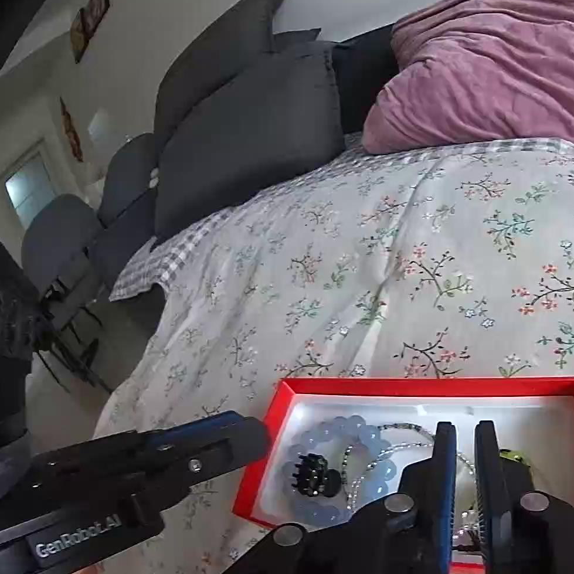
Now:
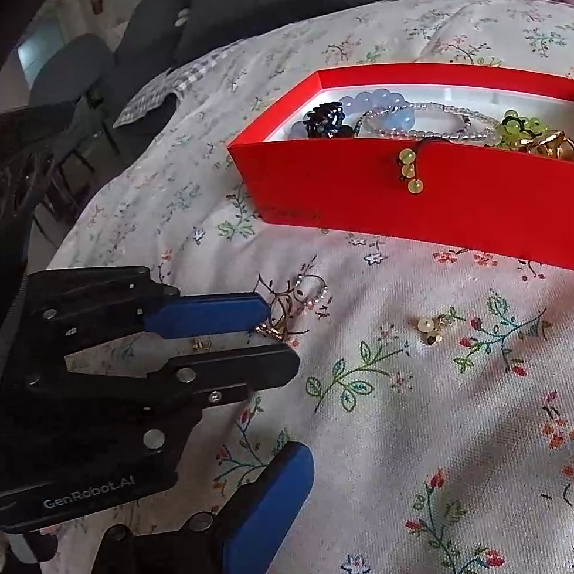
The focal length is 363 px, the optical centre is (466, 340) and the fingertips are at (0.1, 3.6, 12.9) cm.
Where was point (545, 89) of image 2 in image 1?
[520, 390]
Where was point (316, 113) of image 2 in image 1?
[303, 475]
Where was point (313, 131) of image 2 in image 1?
[304, 492]
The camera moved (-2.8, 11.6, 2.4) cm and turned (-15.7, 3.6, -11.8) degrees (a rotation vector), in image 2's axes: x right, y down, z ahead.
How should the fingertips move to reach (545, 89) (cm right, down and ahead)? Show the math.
Match in image 1: (520, 390)
Lens distortion: too large to triangulate
Depth by eye ≈ 15.9 cm
Right of the camera ≈ 4.3 cm
Down from the camera ≈ -13.7 cm
From the fingertips = (right, down, depth) - fingertips = (4.3, -13.7, 15.9) - (0.1, 3.6, 12.9) = (4.2, -17.3, 3.0) cm
Would the fingertips close on that exact spot? no
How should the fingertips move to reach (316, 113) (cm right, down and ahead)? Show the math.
Match in image 1: (303, 475)
Lens distortion: too large to triangulate
Depth by eye ≈ 14.4 cm
Right of the camera ≈ -7.5 cm
Down from the camera ≈ -11.4 cm
From the fingertips = (right, down, depth) - fingertips = (-7.5, -11.4, 14.4) - (0.1, 3.6, 12.9) = (-7.6, -15.0, 1.5) cm
Would the fingertips close on that exact spot? no
